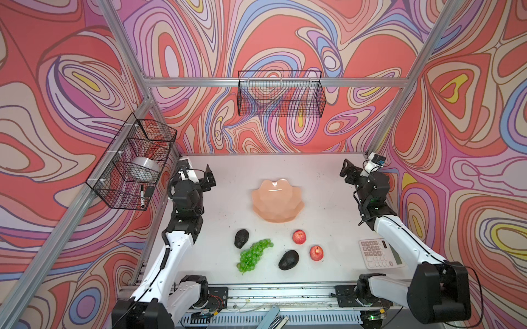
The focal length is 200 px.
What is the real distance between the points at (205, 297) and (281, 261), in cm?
29.7
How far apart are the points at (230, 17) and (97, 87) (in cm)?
53.5
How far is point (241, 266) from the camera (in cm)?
78.9
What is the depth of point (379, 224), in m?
0.583
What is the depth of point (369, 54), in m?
0.863
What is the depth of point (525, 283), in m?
0.523
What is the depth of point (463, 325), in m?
0.696
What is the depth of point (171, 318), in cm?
45.6
